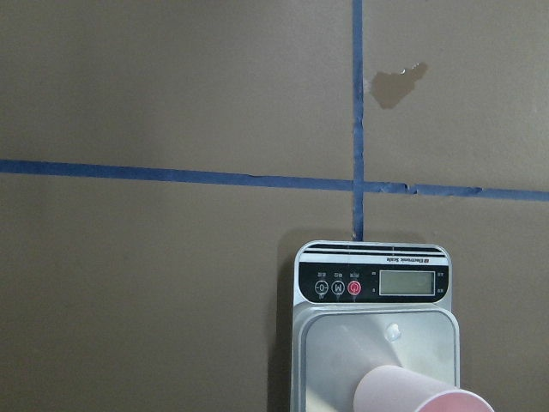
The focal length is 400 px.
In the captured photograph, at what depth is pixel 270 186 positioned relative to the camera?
0.35m

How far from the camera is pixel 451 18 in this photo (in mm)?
395

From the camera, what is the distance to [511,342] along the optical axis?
39.6 centimetres

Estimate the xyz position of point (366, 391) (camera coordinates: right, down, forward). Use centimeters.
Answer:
(6.9, 13.8, 30.1)

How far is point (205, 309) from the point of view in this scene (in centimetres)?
33.1

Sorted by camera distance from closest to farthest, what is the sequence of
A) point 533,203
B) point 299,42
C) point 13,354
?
1. point 13,354
2. point 299,42
3. point 533,203

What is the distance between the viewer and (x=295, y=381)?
0.32 metres

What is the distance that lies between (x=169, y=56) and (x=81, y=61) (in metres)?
0.07

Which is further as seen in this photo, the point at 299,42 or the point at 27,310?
the point at 299,42

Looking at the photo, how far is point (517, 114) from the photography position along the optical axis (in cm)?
40.9

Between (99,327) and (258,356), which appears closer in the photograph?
(99,327)

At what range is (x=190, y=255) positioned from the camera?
13.02 inches

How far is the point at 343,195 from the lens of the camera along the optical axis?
14.28 inches

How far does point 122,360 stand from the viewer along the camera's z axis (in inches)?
12.41

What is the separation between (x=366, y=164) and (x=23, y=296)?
11.95 inches

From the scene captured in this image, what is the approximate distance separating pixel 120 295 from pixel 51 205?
8.8 cm

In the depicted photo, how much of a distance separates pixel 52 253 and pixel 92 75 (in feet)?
0.47

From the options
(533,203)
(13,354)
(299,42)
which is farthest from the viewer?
(533,203)

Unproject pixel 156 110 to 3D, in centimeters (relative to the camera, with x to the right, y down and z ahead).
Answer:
(-9.8, -8.1, 33.0)

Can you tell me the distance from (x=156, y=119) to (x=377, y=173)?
0.20 meters

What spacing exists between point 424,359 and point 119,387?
249 mm

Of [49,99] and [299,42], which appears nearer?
[49,99]

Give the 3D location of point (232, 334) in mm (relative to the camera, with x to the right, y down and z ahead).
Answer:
(-35, 106, 335)
